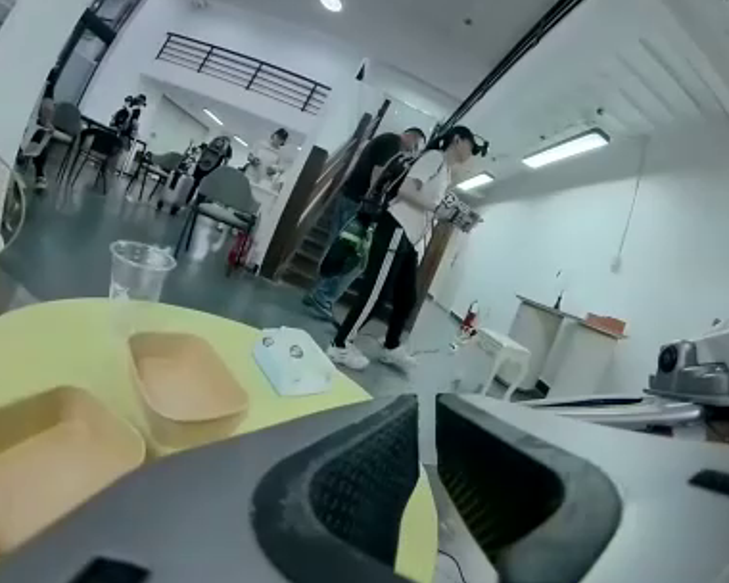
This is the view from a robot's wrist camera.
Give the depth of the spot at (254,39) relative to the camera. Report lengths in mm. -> Around 5316 millimetres.
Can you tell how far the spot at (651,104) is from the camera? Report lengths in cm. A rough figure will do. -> Around 127 centimetres.
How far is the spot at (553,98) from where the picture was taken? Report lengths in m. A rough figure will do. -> Around 1.86 metres.
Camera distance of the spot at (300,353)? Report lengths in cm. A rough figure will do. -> Around 44 centimetres.
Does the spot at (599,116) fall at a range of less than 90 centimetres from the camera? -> No.
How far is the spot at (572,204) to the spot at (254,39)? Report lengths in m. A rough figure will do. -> Around 7.57 metres.
